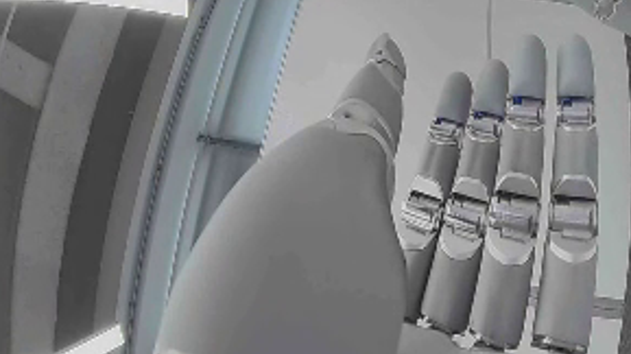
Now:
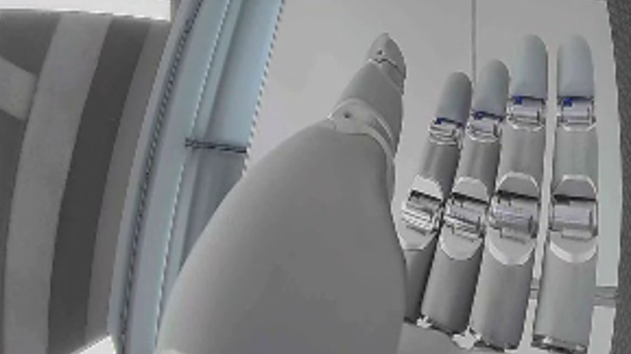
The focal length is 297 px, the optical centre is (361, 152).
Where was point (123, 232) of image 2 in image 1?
[134, 223]
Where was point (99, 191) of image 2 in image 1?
[111, 181]
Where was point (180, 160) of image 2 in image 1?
[192, 154]
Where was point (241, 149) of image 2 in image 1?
[255, 145]
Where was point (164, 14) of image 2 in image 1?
[181, 9]
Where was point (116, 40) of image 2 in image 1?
[132, 33]
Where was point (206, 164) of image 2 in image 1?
[218, 159]
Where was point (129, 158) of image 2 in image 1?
[142, 150]
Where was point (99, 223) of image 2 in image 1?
[110, 213]
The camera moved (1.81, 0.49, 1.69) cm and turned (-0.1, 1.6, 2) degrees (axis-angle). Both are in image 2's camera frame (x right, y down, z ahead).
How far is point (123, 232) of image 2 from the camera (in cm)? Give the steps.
In image 1: (134, 223)
Lens distortion: too large to triangulate
Depth by eye ≈ 137.2 cm
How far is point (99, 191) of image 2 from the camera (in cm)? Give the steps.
In image 1: (111, 181)
Lens distortion: too large to triangulate
Depth by eye ≈ 141.7 cm
